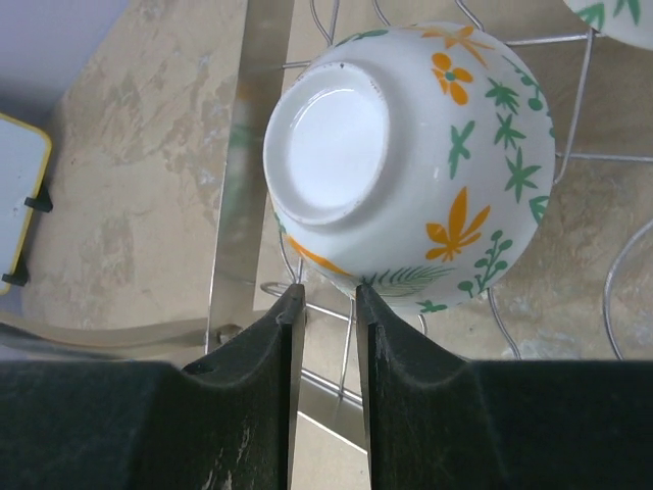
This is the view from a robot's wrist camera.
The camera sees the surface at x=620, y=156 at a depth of 0.165 m.
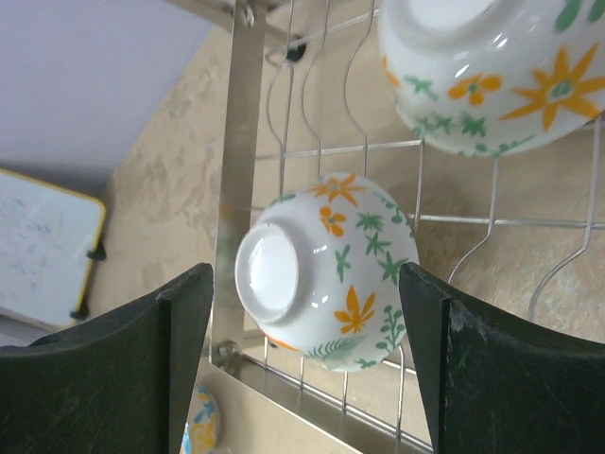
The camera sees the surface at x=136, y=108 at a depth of 0.550 m.
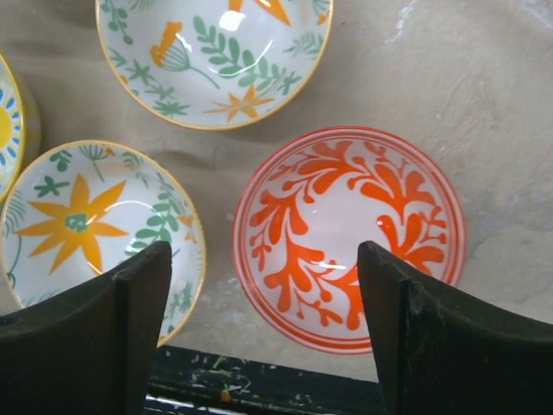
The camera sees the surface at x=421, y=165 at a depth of 0.194 m.
